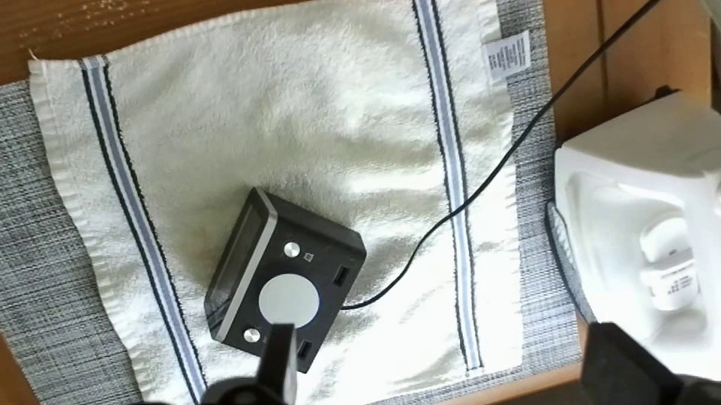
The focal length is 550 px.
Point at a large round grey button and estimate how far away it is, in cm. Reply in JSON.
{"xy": [287, 295], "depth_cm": 35.3}
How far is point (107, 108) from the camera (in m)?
0.363
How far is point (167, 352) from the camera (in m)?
0.429
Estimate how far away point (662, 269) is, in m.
0.386
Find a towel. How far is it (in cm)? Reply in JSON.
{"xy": [324, 100], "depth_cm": 37.5}
